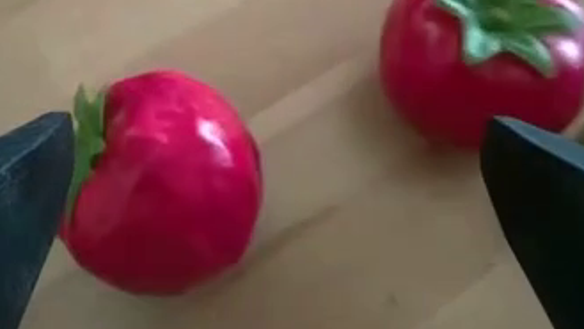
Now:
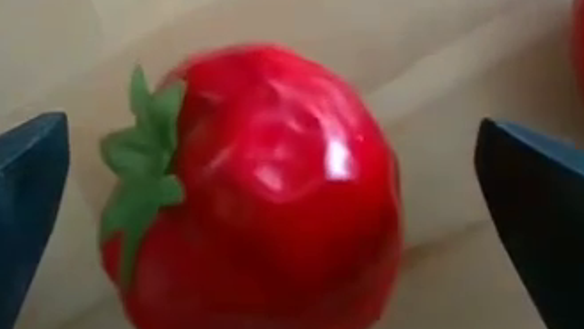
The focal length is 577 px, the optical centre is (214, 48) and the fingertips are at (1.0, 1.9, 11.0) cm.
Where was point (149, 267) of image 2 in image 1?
[85, 204]
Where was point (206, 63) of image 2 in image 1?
[125, 80]
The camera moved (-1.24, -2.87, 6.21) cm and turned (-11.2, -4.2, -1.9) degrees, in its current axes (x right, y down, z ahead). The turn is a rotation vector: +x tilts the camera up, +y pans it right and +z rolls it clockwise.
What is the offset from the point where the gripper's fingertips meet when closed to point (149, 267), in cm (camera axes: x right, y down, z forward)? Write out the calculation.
In image 1: (85, 204)
Lens distortion: small
Without the rotation = (85, 204) rotated by (11.2, 4.2, 1.9) degrees = (129, 83)
Shift in y = 83 - 267 = -184 px
Pixels from centre = 83 - 48 = 35 px
Depth = (focal length * move down - pixels from centre * move ahead) / shift = (577 * (-2.87) - 35 * 6.21) / (-184) = (-1655.99 - 217.35) / (-184) = -1873.34 / (-184) = 10.2 cm
Right of the camera = (x - centre x) * depth / focal length = (149 - 214) * 10.2 / 577 = -1.1 cm
Down from the camera = (y - centre y) * depth / focal length = (267 - 48) * 10.2 / 577 = 3.9 cm
Offset = (right, down, depth) - fingertips = (-1.1, 3.9, 10.2) - (1.0, 1.9, 11.0) = (-2.1, 2.0, -0.8) cm
Would the fingertips close on that exact spot? maybe
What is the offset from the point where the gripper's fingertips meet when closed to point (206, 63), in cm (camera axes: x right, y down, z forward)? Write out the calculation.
In image 1: (125, 80)
Lens distortion: small
Without the rotation = (125, 80) rotated by (11.2, 4.2, 1.9) degrees = (168, -35)
Shift in y = -35 - 63 = -98 px
Pixels from centre = -35 - 48 = -83 px
Depth = (focal length * move down - pixels from centre * move ahead) / shift = (577 * (-2.87) - (-83) * 6.21) / (-98) = (-1655.99 - (-515.43)) / (-98) = -1140.56 / (-98) = 11.6 cm
Right of the camera = (x - centre x) * depth / focal length = (206 - 214) * 11.6 / 577 = -0.2 cm
Down from the camera = (y - centre y) * depth / focal length = (63 - 48) * 11.6 / 577 = 0.3 cm
Offset = (right, down, depth) - fingertips = (-0.2, 0.3, 11.6) - (1.0, 1.9, 11.0) = (-1.2, -1.6, 0.6) cm
Would the fingertips close on that exact spot? maybe
